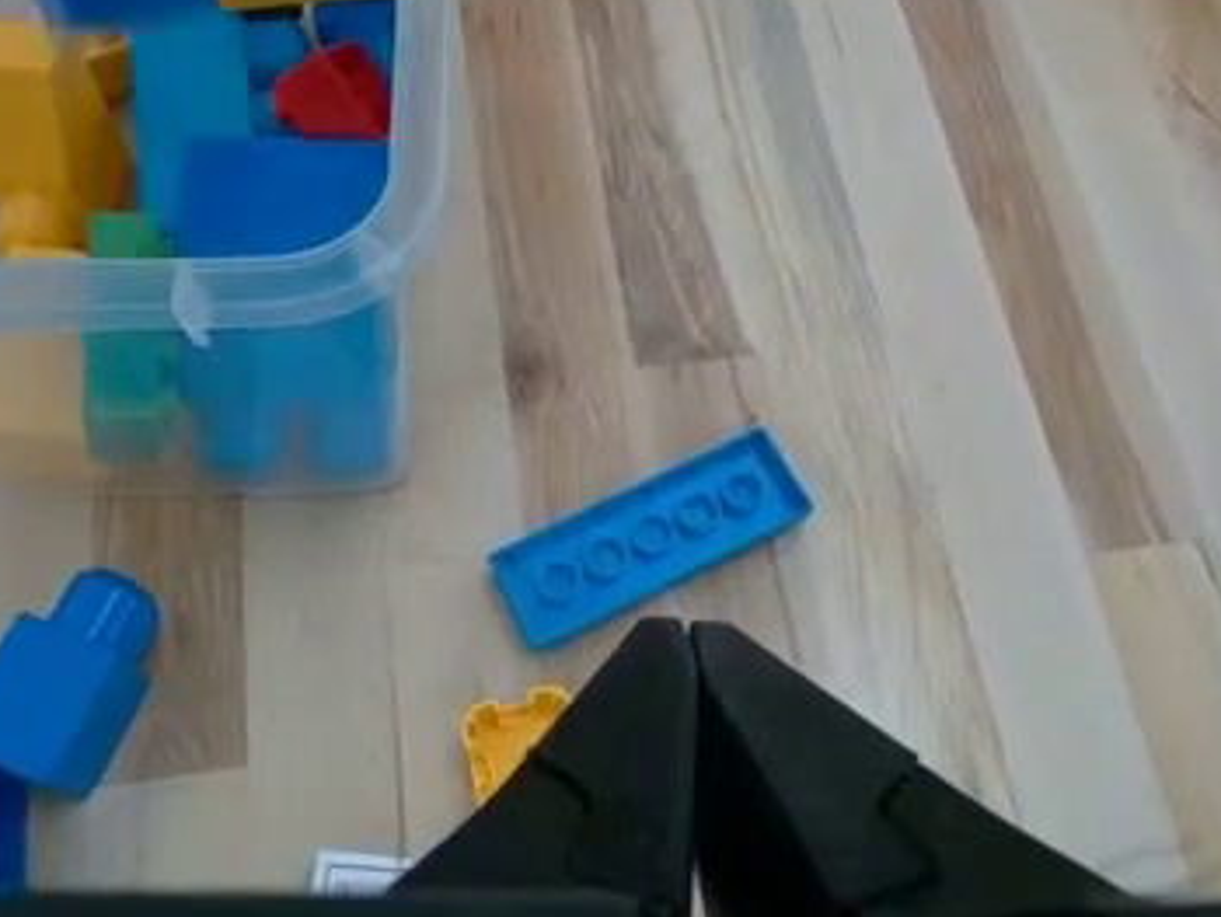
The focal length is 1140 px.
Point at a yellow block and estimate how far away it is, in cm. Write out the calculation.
Location: (43, 134)
Edge pixels: (11, 18), (61, 200)
Size in pixels = √((61 - 11)² + (200 - 18)²) = 189 px
Actual size ≈ 5.6 cm
Distance = focal length × actual size / size in pixels = 1140 × 5.6 / 189 = 33.8 cm
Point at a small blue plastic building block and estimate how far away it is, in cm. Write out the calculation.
Location: (716, 503)
Edge pixels: (512, 606), (789, 467)
Size in pixels = √((789 - 512)² + (606 - 467)²) = 310 px
Actual size ≈ 9.7 cm
Distance = focal length × actual size / size in pixels = 1140 × 9.7 / 310 = 35.7 cm
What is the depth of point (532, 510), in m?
0.360
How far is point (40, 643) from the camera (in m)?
0.306
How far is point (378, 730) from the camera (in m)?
0.330
